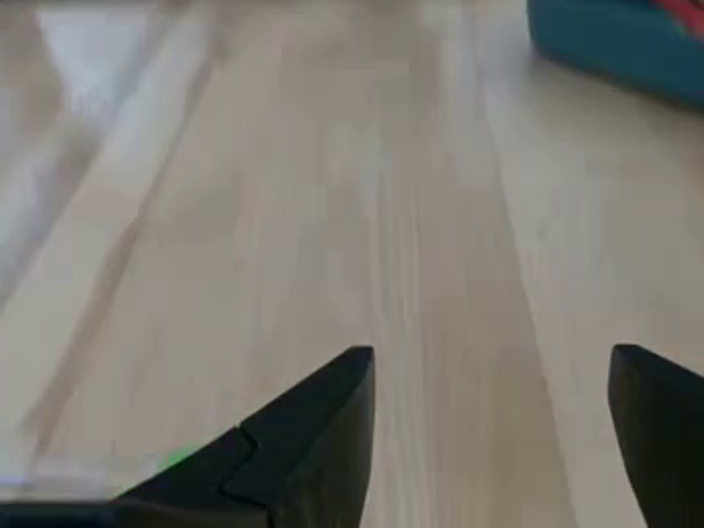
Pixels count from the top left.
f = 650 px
Operator: I'm trying to figure out if the point at [447, 204] or the point at [451, 399] is closer to the camera. Which? Tell me briefly.
Robot: Pretty sure it's the point at [451, 399].
Operator: i need the depth for the point at [52, 142]
Tell me briefly.
Robot: The depth is 0.415 metres.
Operator: Distance from camera: which is greater, the point at [276, 54] or the point at [44, 353]? Tell me briefly.
Robot: The point at [276, 54] is more distant.
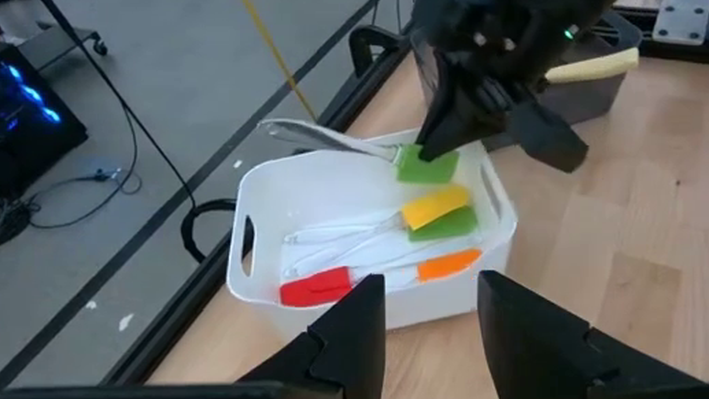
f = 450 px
Operator: I'm trying to figure out if the point at [240, 346] or the point at [167, 36] is closer to the camera. Which? Tell me briefly.
Robot: Pretty sure it's the point at [240, 346].
Operator: i need the depth for the white bin at [262, 255]
Tell me briefly.
Robot: The depth is 0.384 metres.
Operator: Distance from camera: which is greater, the green spatula at [427, 165] or the point at [557, 396]? Tell me briefly.
Robot: The green spatula at [427, 165] is more distant.
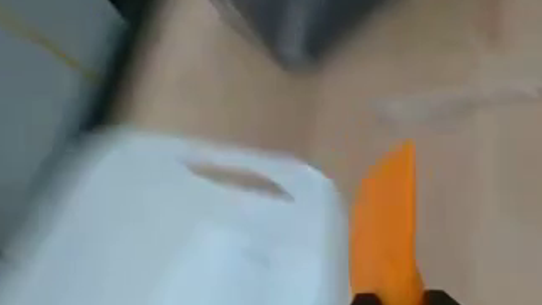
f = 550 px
Operator: I'm trying to figure out if the point at [519, 230] or the orange spatula at [387, 253] is closer to the camera. Which? Tell me briefly.
Robot: Pretty sure it's the orange spatula at [387, 253].
Operator: i need the depth for the point at [352, 48]
Tell me briefly.
Robot: The depth is 0.358 metres.
Operator: Distance from camera: which is greater, the point at [42, 258] or the point at [453, 288]? Tell me briefly.
Robot: The point at [42, 258] is more distant.
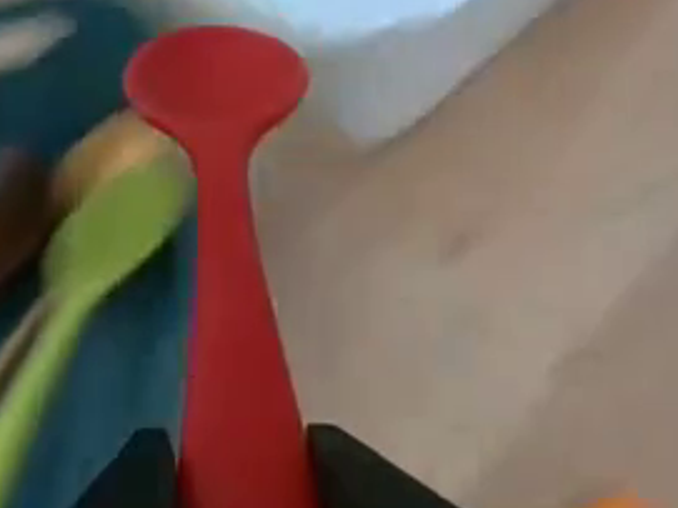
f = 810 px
Operator: I'm trying to figure out if the red spoon at [231, 334] or the green spoon at [46, 334] is closer to the camera. Which? Tell me briefly.
Robot: Pretty sure it's the red spoon.
Operator: i need the depth for the point at [404, 66]
Tell me briefly.
Robot: The depth is 0.254 metres.
